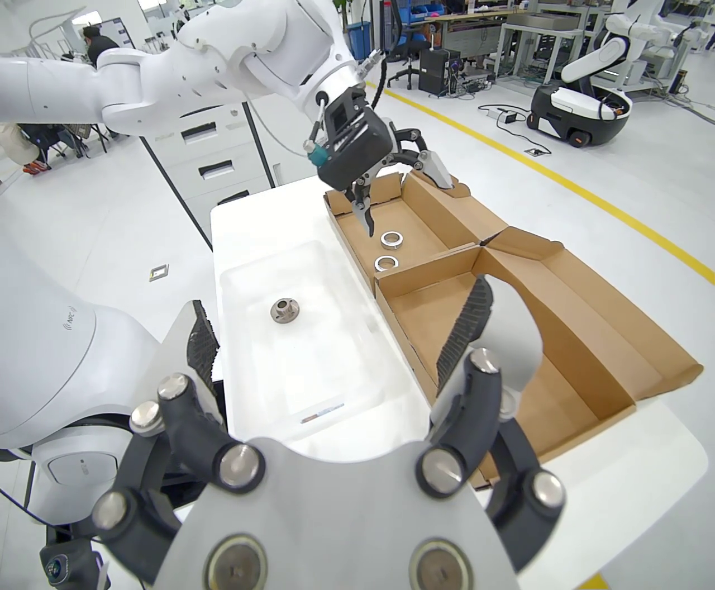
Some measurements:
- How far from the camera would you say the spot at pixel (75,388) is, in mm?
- I'd say 337 millimeters.
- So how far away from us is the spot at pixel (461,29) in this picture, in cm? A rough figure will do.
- Close to 310 centimeters.
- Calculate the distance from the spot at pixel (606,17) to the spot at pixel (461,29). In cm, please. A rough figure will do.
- It's about 154 centimeters.
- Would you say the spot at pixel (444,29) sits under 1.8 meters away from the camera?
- no
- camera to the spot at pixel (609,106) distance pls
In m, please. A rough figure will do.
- Its depth is about 1.93 meters.
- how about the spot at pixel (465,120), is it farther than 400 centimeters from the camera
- no
